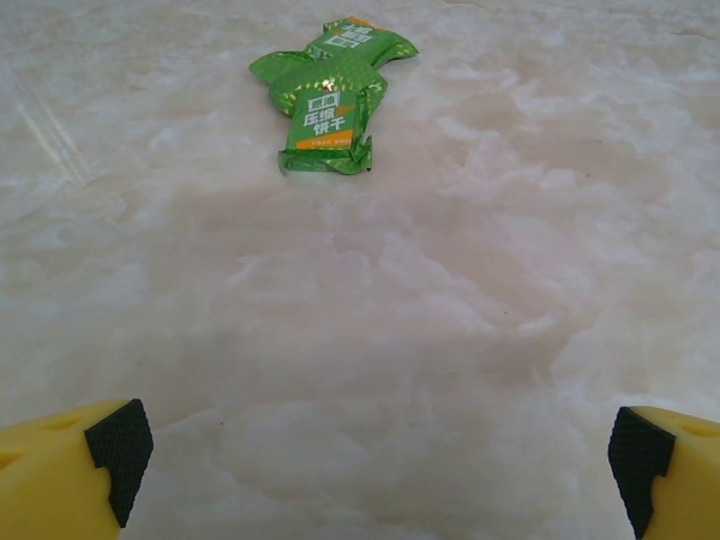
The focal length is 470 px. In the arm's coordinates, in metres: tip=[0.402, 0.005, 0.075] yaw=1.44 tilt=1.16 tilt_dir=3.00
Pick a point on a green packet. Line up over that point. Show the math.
Green packet: at (329, 123)
Spot straight below the gripper: (374, 504)
Error right in the image ≈ -0.023 m
Error up in the image ≈ 0.160 m
Image right, in the arm's axes = (cos(yaw), sin(yaw)) = (cos(1.44), sin(1.44)) = (0.130, 0.991)
Image up, in the arm's axes = (-sin(yaw), cos(yaw)) = (-0.991, 0.130)
Move = error right × image right + error up × image up = -0.023 × (0.130, 0.991) + 0.160 × (-0.991, 0.130) = (-0.162, -0.002) m
New position = tip + move = (0.402, 0.005) + (-0.162, -0.002) = (0.240, 0.003) m
Length of the move = √((-0.162)² + (-0.002)²) = 0.162 m
Lined up before the move (within 0.02 m)? 0.162 ≥ 0.02, so no
